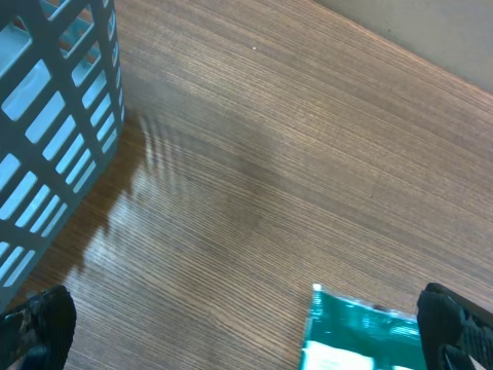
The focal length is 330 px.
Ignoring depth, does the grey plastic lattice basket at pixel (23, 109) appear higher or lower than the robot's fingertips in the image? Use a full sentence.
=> In the image, the grey plastic lattice basket at pixel (23, 109) appears higher than the robot's fingertips.
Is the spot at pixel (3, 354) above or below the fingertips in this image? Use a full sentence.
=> The spot at pixel (3, 354) appears below the fingertips in the image.
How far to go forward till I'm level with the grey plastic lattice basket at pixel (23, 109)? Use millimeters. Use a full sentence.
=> The along-axis distance from the fingertips to the grey plastic lattice basket at pixel (23, 109) works out to 74 mm.
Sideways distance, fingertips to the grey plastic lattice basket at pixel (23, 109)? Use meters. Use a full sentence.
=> To line the gripper up with the grey plastic lattice basket at pixel (23, 109), it needs to move 0.099 m left.
